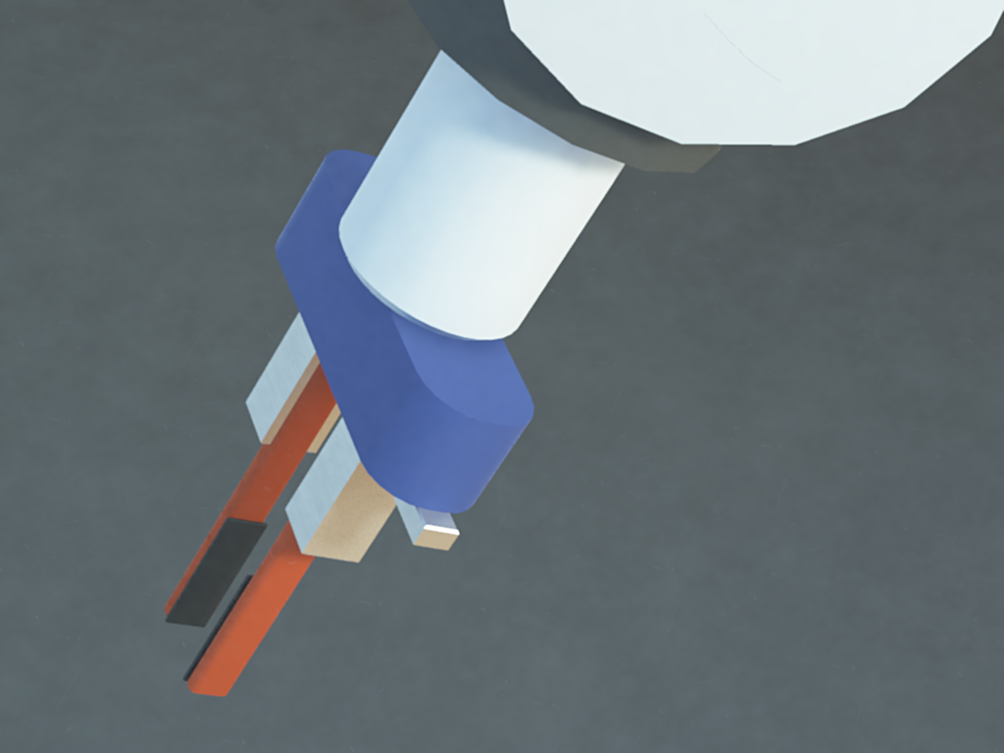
The distance between the lens and the spot at pixel (865,273) is 7 feet.
Of the spot at pixel (181,620) and the spot at pixel (183,6), the lower depth value goes to the spot at pixel (181,620).
Judging by eye, the spot at pixel (207,255) is 7 feet from the camera.
The spot at pixel (908,110) sits deeper in the scene than the spot at pixel (43,712), by 2 feet.
Going straight from the spot at pixel (181,620) to the spot at pixel (207,255) covers 5 feet.
